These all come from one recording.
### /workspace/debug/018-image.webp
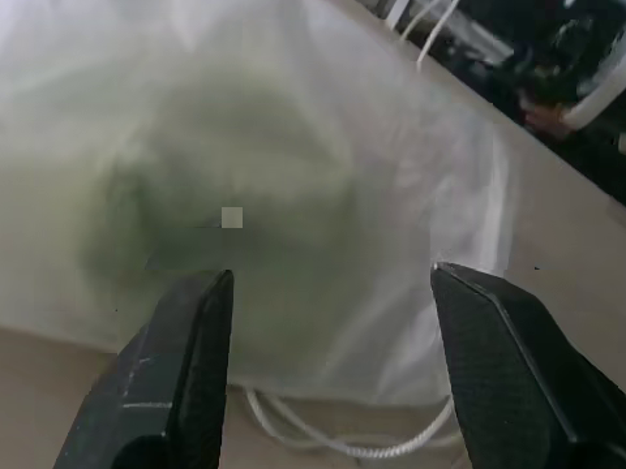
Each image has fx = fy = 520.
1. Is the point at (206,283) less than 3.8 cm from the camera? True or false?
false
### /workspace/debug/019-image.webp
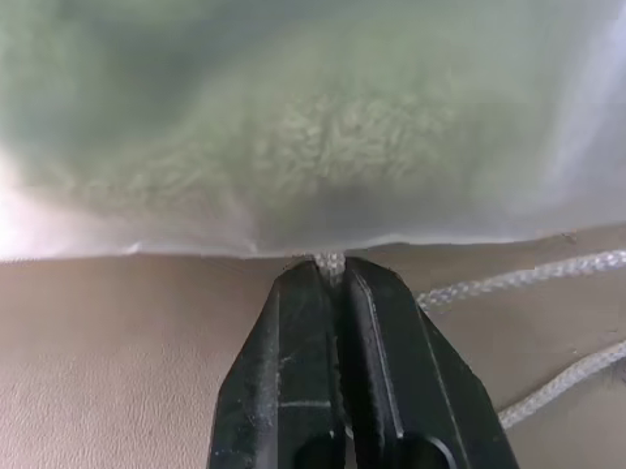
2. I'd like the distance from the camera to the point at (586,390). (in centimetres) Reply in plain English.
Depth: 10.3 cm.
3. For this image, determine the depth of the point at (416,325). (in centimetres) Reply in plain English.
Depth: 7.2 cm.
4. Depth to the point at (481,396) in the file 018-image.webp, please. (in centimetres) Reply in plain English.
It's about 7.9 cm away.
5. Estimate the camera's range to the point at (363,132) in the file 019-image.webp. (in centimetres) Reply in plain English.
It's roughly 7.2 cm from the lens.
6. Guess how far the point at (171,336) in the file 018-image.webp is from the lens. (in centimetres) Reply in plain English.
About 7.0 cm.
